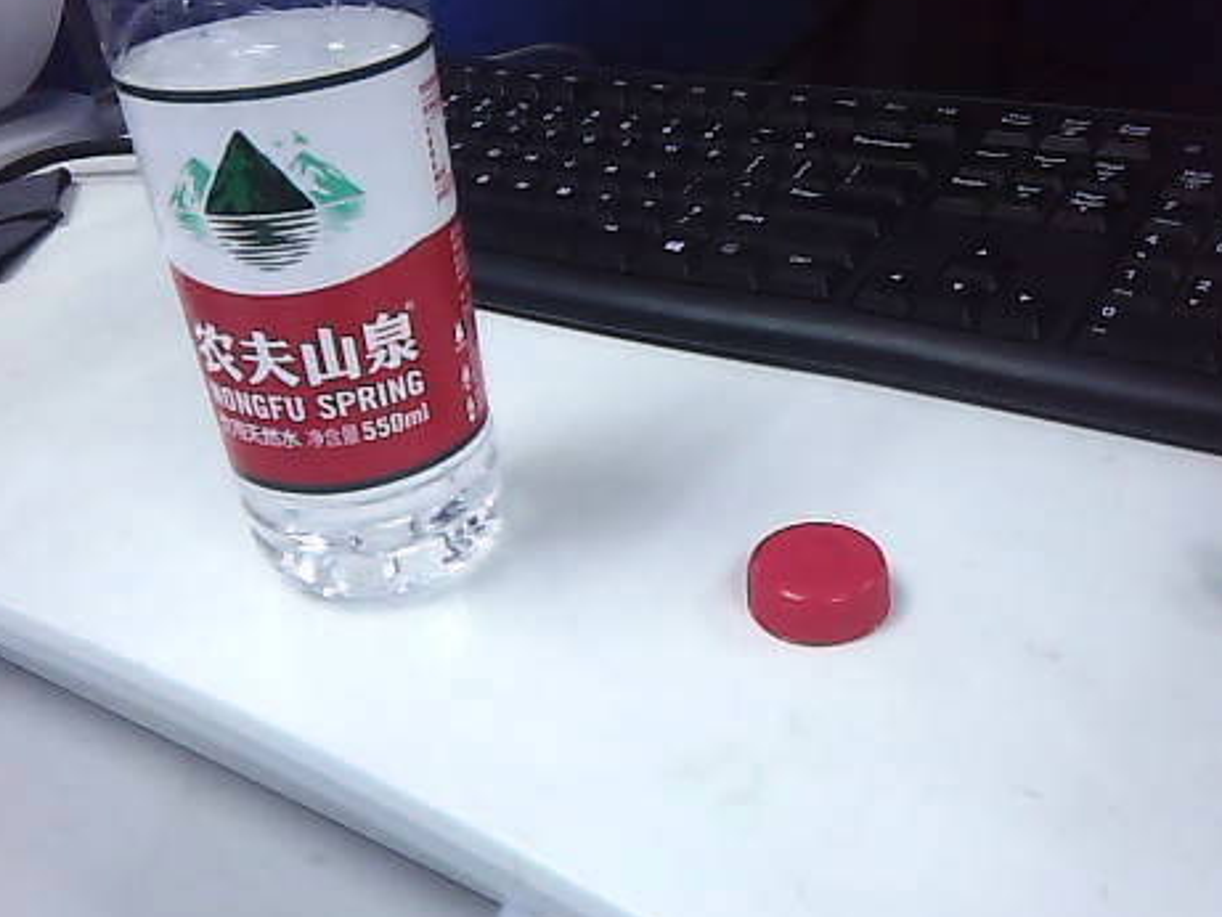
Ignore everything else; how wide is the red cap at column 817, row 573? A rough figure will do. 3 cm.
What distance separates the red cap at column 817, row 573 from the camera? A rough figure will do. 27 cm.
